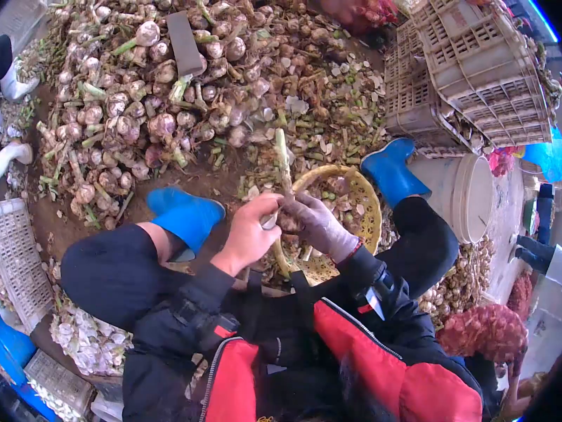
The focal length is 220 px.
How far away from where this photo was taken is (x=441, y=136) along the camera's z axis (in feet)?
1.806

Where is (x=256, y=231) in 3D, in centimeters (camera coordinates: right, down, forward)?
(-3.5, 2.9, 30.1)

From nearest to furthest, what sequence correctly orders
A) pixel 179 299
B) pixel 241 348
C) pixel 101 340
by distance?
pixel 241 348
pixel 179 299
pixel 101 340

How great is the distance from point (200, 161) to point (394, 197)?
0.558 metres

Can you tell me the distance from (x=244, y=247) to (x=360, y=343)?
7.83 inches

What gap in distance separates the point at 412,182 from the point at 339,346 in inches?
19.87

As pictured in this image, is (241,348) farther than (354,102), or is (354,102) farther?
(354,102)

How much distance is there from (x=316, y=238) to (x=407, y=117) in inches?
21.00

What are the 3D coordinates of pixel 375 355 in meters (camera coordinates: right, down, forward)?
(0.108, 0.161, 0.184)

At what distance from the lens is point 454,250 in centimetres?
34.7

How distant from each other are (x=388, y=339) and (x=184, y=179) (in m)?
0.621

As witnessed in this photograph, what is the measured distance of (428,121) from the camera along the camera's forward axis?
0.504 metres

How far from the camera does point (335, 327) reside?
23.9 cm

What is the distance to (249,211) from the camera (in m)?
0.303

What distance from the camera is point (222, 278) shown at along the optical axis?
28.9 cm

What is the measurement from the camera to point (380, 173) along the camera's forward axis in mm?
607

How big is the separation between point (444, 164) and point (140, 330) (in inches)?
34.40

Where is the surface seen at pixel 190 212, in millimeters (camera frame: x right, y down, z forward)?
(-206, 4, 462)

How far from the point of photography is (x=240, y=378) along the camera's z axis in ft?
0.509

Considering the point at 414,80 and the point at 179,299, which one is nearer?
the point at 179,299

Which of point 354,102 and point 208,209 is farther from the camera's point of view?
point 354,102

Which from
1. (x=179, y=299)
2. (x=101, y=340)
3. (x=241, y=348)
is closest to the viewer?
(x=241, y=348)

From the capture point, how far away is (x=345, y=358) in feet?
0.667
